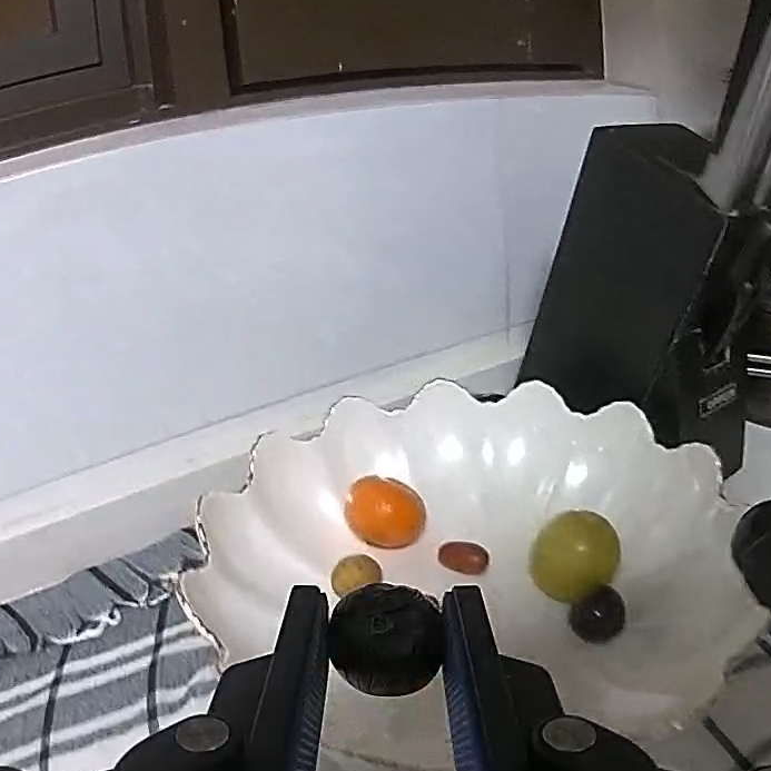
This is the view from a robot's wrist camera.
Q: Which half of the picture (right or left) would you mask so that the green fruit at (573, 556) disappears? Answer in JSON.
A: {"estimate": "right"}
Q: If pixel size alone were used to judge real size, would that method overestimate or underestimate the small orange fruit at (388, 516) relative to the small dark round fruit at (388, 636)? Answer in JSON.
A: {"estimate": "underestimate"}
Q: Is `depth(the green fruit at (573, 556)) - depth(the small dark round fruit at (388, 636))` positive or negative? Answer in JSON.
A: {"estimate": "positive"}
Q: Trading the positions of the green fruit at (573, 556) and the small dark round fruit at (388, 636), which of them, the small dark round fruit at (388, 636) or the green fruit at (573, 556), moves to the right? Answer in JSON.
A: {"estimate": "the small dark round fruit"}
